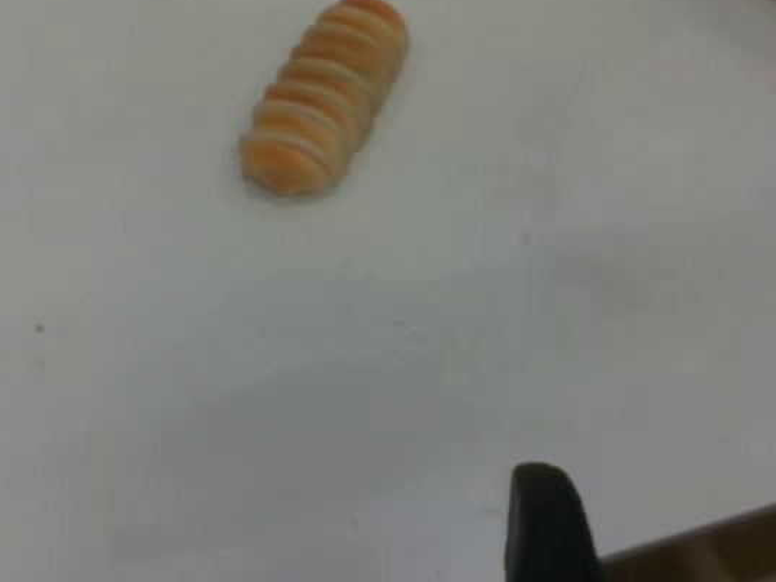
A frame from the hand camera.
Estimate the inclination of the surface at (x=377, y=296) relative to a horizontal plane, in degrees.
Roughly 0 degrees
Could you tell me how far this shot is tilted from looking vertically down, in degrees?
Roughly 30 degrees
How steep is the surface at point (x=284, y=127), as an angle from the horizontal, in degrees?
Roughly 11 degrees
